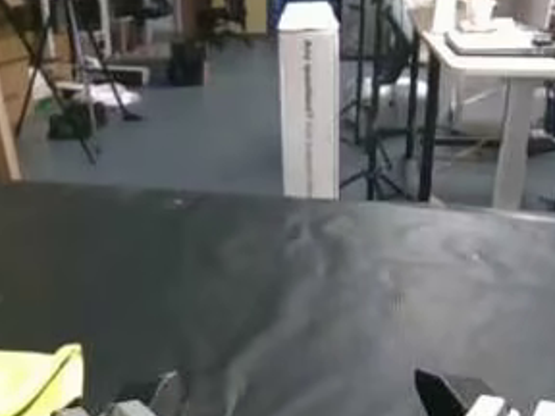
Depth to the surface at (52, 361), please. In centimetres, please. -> 37.0 centimetres
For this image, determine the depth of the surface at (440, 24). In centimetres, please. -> 178.2 centimetres
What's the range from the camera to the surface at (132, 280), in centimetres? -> 48.2 centimetres
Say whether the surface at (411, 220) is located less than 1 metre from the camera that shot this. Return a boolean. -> True
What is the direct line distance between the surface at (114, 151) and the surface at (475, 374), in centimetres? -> 341.5 centimetres
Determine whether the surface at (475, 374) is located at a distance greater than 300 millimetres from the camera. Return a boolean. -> True
